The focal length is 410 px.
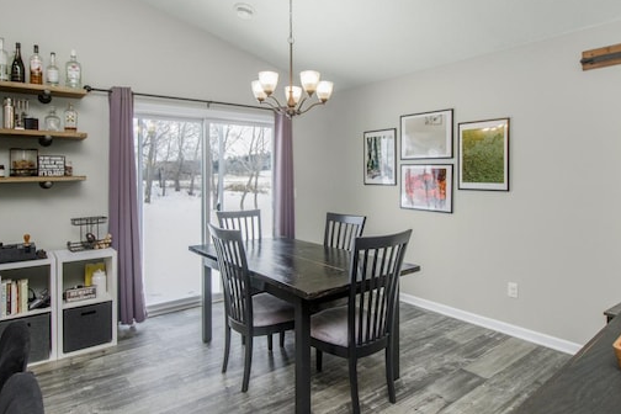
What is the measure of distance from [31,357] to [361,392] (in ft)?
7.82

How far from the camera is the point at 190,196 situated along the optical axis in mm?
4287

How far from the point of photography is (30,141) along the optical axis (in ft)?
11.1

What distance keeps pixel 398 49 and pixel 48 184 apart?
10.7 ft

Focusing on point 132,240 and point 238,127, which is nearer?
point 132,240

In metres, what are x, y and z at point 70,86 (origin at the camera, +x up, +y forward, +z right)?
(0.96, 3.37, -1.93)

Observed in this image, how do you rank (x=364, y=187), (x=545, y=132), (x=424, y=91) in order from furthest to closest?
(x=364, y=187) > (x=424, y=91) > (x=545, y=132)

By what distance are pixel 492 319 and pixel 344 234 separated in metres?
1.53

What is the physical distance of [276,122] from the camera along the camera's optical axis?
15.2ft

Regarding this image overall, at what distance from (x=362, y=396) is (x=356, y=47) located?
3090 millimetres

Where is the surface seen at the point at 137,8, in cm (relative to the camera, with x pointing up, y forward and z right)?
(181, 385, -158)

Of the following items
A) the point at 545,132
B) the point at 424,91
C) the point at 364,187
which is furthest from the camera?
the point at 364,187

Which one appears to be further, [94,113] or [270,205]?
[270,205]

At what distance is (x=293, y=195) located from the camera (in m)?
4.77

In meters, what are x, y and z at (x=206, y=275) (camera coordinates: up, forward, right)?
(-0.55, 3.29, -0.84)

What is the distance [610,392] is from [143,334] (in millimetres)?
3475

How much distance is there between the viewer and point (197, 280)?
4369mm

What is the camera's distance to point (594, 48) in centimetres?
292

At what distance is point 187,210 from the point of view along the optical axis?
4.29 m

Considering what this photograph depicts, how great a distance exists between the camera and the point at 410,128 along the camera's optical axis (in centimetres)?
428

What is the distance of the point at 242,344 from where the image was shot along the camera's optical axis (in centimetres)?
331

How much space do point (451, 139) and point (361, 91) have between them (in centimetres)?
145

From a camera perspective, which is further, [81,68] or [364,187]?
[364,187]
